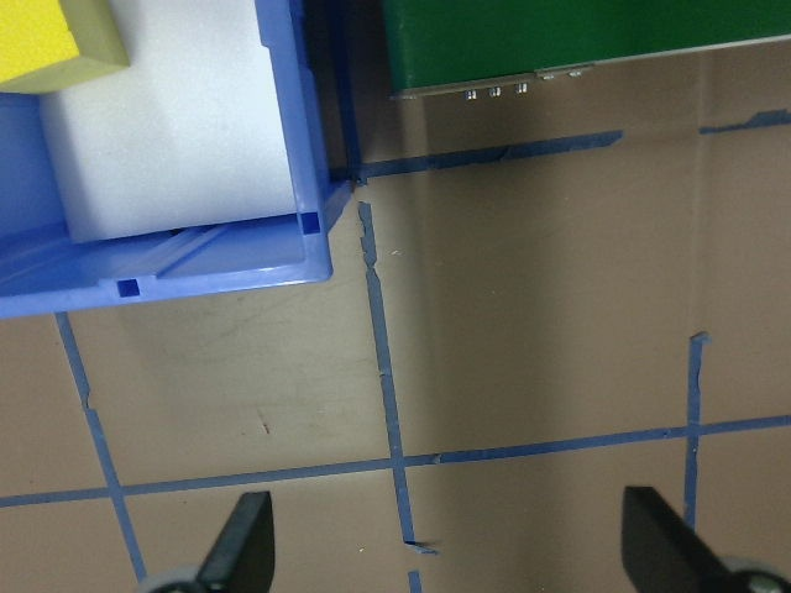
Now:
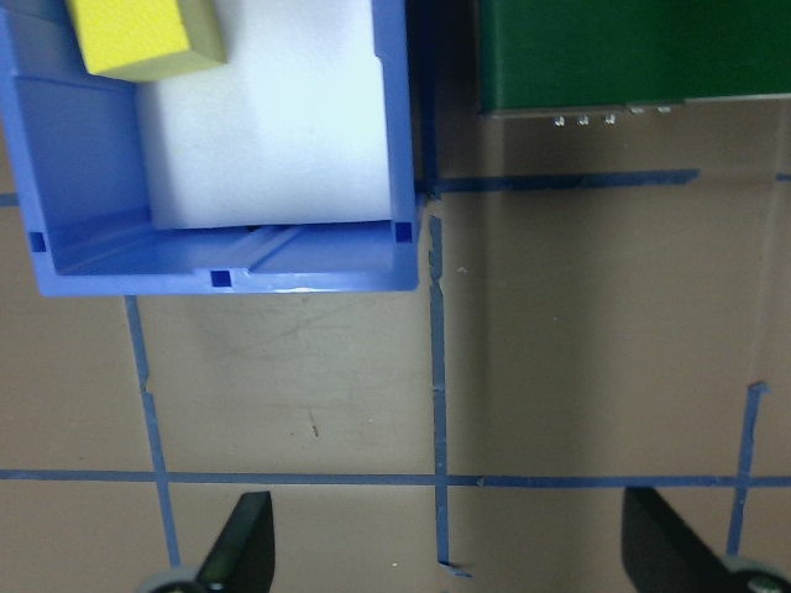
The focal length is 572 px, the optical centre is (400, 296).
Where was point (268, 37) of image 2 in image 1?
[166, 31]
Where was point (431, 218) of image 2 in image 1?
[360, 203]
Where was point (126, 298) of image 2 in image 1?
[56, 316]
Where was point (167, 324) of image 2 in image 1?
[102, 337]
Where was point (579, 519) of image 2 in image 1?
[538, 486]
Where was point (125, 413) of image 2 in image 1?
[71, 431]
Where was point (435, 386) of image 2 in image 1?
[382, 370]
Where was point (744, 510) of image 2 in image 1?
[695, 460]
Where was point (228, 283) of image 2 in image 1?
[136, 292]
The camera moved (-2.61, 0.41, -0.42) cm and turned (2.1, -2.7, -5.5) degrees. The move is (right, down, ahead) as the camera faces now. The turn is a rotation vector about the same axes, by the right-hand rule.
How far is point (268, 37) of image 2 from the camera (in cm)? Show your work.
In image 1: (166, 31)
Lens distortion: small
Without the rotation = (166, 31) rotated by (-2.1, 2.7, 5.5) degrees = (225, 41)
Parallax in x = 225 − 268 = -43 px
Pixels from centre = 225 − 400 = -175 px
Depth = (focal length × move right − pixels from centre × move ahead) / parallax = (572 × (-2.61) − (-175) × (-0.42)) / (-43) = (-1492.92 − 73.5) / (-43) = -1566.42 / (-43) = 36.4 cm
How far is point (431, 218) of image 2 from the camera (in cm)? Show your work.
In image 1: (360, 203)
Lens distortion: small
Without the rotation = (360, 203) rotated by (-2.1, 2.7, 5.5) degrees = (395, 222)
Parallax in x = 395 − 431 = -36 px
Pixels from centre = 395 − 400 = -5 px
Depth = (focal length × move right − pixels from centre × move ahead) / parallax = (572 × (-2.61) − (-5) × (-0.42)) / (-36) = (-1492.92 − 2.1) / (-36) = -1495.02 / (-36) = 41.5 cm
